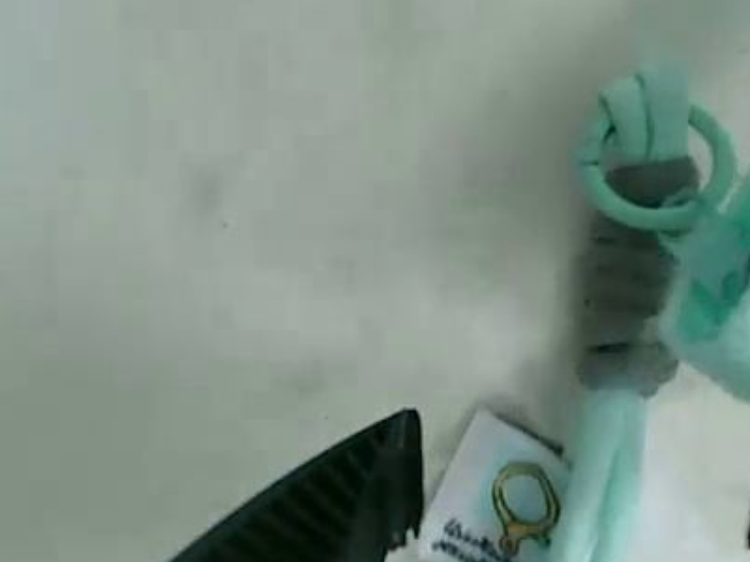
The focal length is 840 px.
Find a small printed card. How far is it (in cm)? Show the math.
Pixel: (492, 516)
Endpoints: (444, 481), (554, 528)
Apparent size = sqrt((554 - 444)**2 + (528 - 481)**2) = 120 px
Real size ~ 2.2 cm
Distance = focal length * real size / apparent size = 840 * 2.2 / 120 = 15.4 cm
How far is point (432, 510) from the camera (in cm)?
15.7
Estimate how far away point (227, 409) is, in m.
0.15
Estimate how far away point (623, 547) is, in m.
0.15
